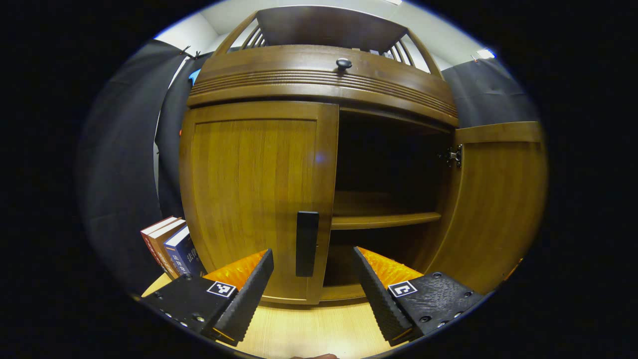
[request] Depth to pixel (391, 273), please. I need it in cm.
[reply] about 8.8 cm
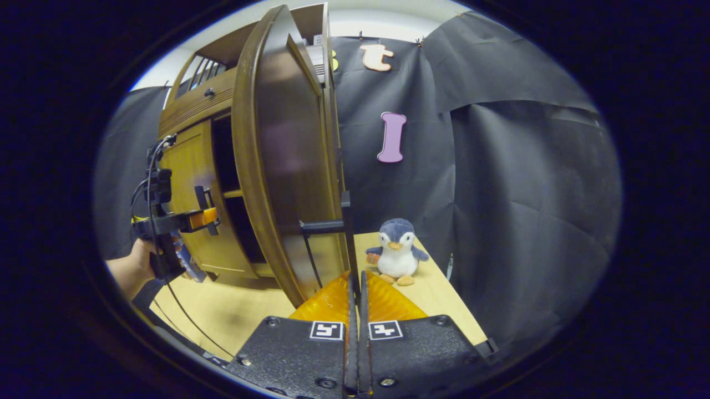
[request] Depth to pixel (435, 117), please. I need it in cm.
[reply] about 83.5 cm
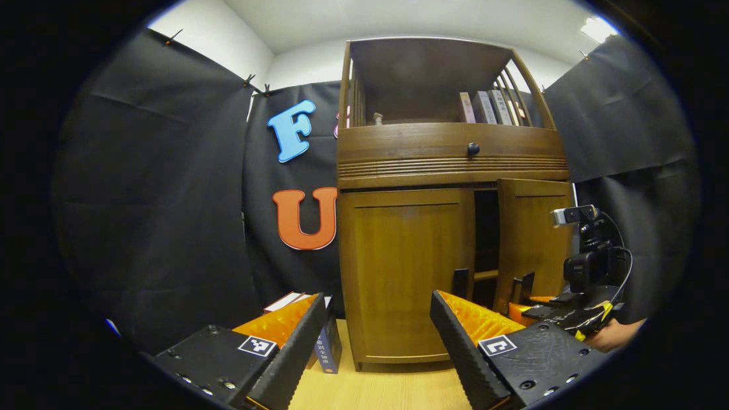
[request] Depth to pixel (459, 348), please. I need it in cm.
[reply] about 7.4 cm
